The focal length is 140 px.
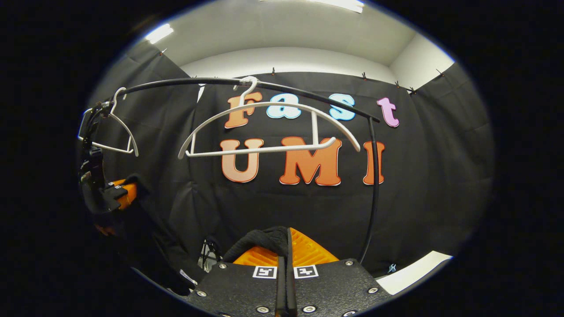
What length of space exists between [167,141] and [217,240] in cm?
90.7

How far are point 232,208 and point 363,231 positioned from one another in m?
0.856

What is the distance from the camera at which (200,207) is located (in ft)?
2.789

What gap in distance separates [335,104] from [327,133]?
0.489 metres

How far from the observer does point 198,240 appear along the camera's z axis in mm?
782

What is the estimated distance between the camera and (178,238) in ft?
2.166

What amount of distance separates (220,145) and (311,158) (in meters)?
0.647

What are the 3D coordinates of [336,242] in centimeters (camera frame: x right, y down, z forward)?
(32.7, 55.8, 68.0)

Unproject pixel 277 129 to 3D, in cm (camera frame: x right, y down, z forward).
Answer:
(-3.8, -24.4, 90.3)

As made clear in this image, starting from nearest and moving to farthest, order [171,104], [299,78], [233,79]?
[233,79]
[171,104]
[299,78]

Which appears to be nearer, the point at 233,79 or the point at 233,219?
the point at 233,79

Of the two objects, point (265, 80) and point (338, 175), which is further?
point (265, 80)

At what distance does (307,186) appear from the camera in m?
0.776

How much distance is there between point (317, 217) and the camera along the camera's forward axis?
2.402 ft

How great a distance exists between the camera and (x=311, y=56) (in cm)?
103.6

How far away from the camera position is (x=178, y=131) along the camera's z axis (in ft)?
2.728

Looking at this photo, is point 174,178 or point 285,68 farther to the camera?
point 285,68

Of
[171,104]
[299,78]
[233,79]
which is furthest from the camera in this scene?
[299,78]

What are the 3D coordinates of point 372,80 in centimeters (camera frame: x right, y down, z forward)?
(76.4, -79.1, 82.5)

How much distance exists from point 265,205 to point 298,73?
3.800ft

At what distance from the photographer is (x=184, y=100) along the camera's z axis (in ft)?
2.743

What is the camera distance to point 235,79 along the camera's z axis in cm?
25.6

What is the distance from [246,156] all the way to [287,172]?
0.969 feet
